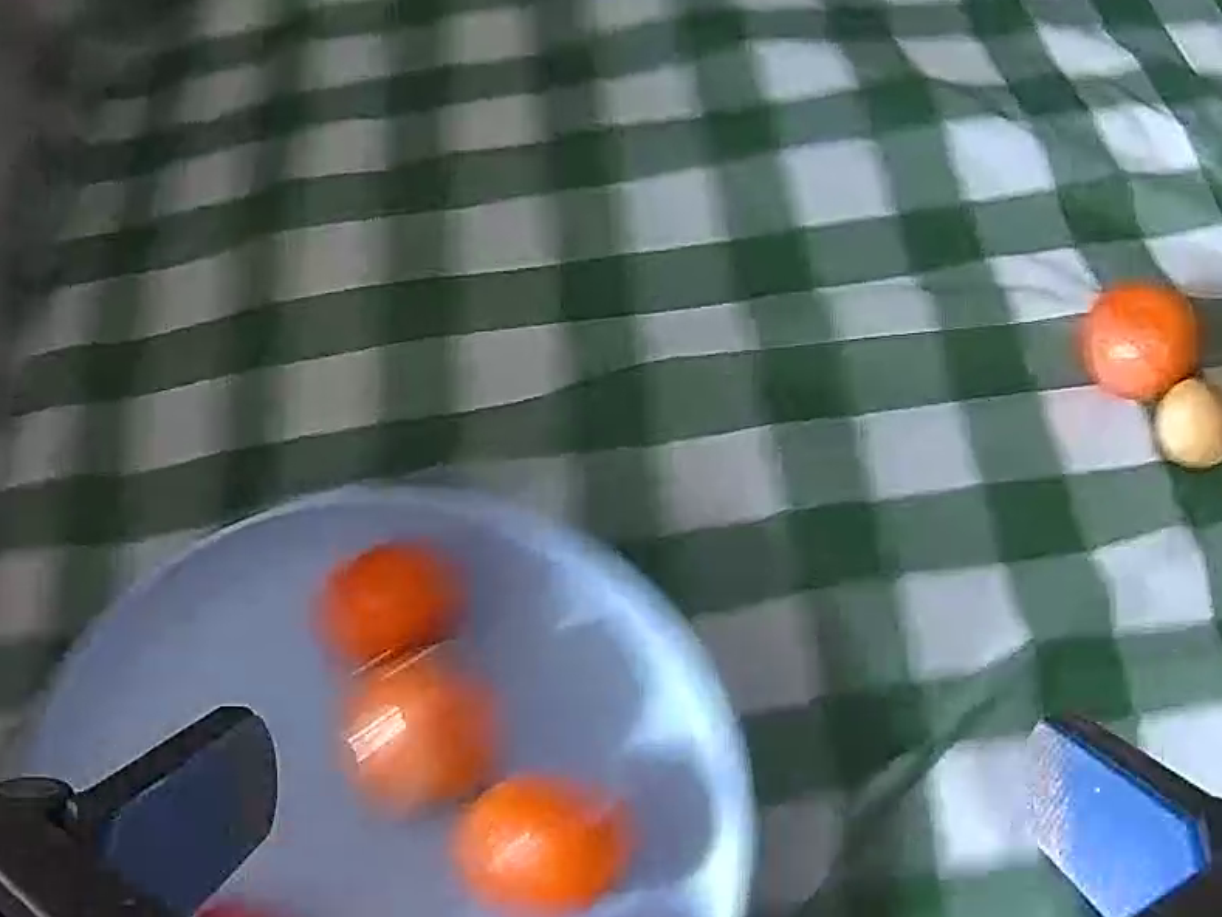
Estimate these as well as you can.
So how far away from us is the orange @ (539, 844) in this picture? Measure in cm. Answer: I'd say 25.4 centimetres.
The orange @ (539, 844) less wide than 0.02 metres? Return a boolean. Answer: false
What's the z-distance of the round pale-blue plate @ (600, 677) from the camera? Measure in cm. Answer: The camera is 29.5 centimetres from the round pale-blue plate @ (600, 677).
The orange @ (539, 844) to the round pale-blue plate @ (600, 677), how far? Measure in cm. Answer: Somewhere around 5.4 centimetres.
